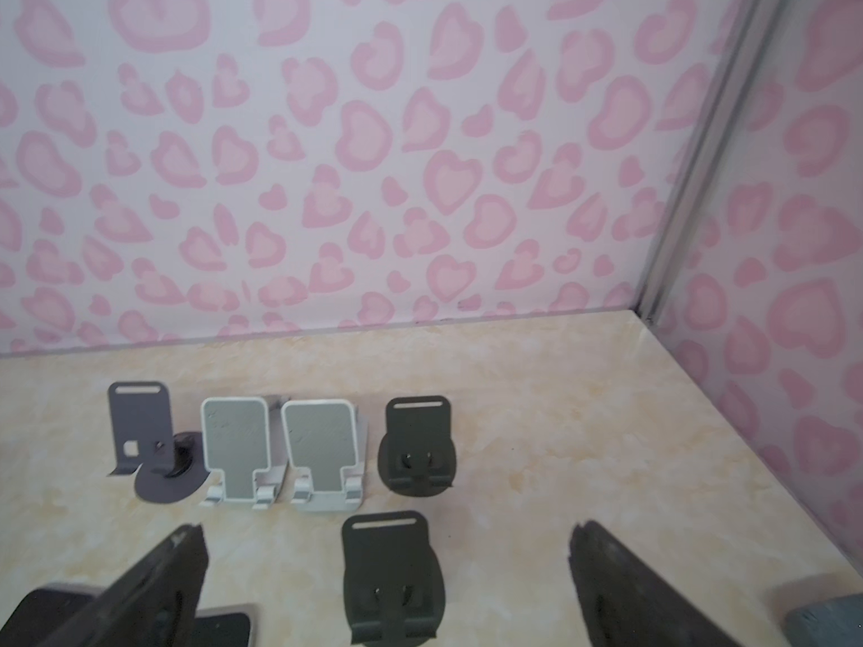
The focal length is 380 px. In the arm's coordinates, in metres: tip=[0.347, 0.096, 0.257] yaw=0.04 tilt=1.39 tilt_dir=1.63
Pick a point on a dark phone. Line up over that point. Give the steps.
Dark phone: at (46, 607)
Going straight down, the gripper lands: below the image
Gap right in the image ≈ -0.305 m
Gap up in the image ≈ 0.072 m
Image right, in the arm's axes = (cos(yaw), sin(yaw)) = (cos(0.04), sin(0.04)) = (0.999, 0.040)
Image up, in the arm's axes = (-sin(yaw), cos(yaw)) = (-0.040, 0.999)
Move = gap right × image right + gap up × image up = -0.305 × (0.999, 0.040) + 0.072 × (-0.040, 0.999) = (-0.308, 0.060) m
New position = tip + move = (0.347, 0.096) + (-0.308, 0.060) = (0.039, 0.156) m
Distance to move = √((-0.308)² + 0.060²) = 0.314 m
Already lined up (within 0.02 m)? 0.314 ≥ 0.02, so no
